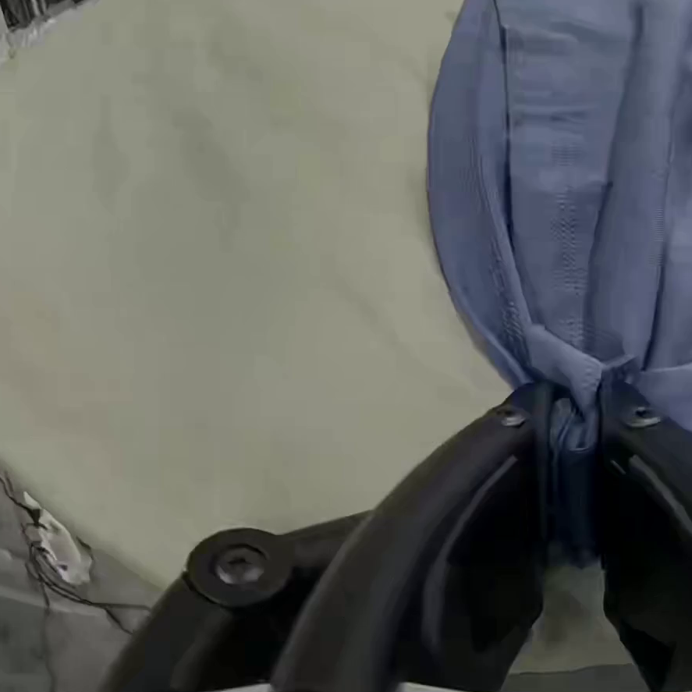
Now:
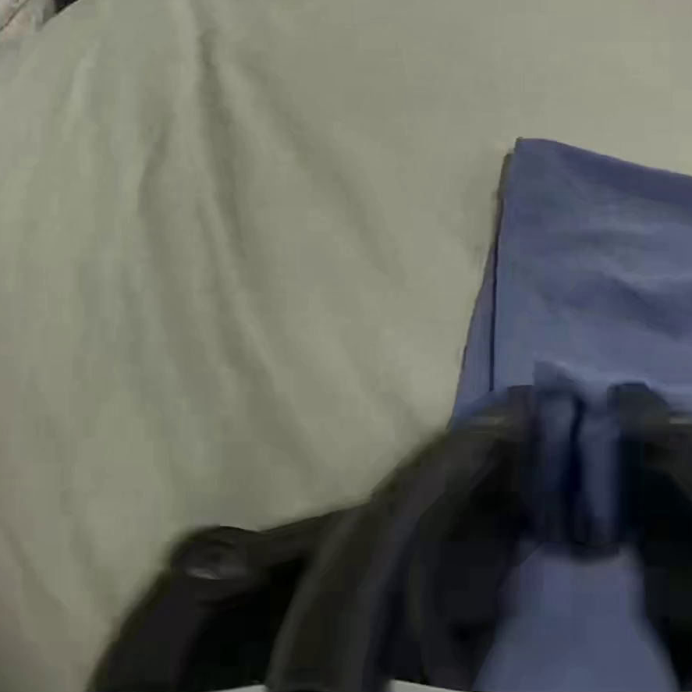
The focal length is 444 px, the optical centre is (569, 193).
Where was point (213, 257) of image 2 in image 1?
out of view
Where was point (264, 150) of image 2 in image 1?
out of view
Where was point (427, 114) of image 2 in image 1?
out of view
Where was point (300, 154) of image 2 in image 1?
out of view
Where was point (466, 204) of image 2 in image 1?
out of view
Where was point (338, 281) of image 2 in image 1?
out of view
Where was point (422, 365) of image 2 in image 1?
out of view
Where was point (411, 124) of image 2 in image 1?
out of view
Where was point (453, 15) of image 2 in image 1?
out of view
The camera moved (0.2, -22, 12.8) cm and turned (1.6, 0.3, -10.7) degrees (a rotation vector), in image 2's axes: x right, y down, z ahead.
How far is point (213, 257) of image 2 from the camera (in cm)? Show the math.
Same point in image 1: out of view, so can't triangulate
Depth by eye ≈ 16.7 cm
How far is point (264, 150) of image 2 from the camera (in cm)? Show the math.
Same point in image 1: out of view, so can't triangulate
Depth by eye ≈ 22.1 cm
